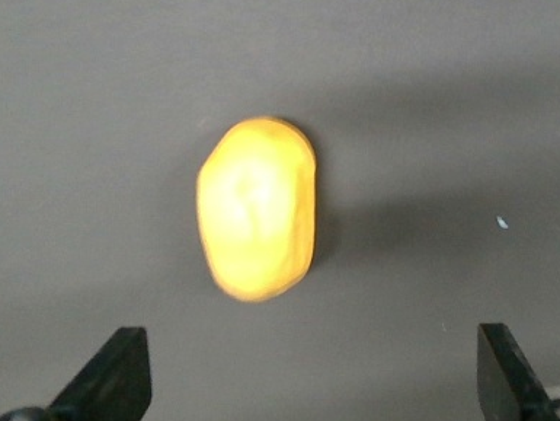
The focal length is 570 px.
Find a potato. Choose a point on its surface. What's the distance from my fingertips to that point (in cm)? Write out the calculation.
Where the fingertips would meet: at (315, 362), depth ≈ 16.4 cm
Potato: at (259, 210), depth ≈ 26.9 cm
Forward = object depth - fingertip depth = 26.9 - 16.4 = 10.5 cm
Right of the fingertips ≈ -3.3 cm
Down from the fingertips ≈ -3.3 cm
Straight-line distance = √(forward² + right² + down²) = √(10.5² + (-3.3)² + (-3.3)²) = 11.5 cm
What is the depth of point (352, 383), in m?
0.342
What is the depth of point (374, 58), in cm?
30.3
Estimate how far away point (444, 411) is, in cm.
34.8
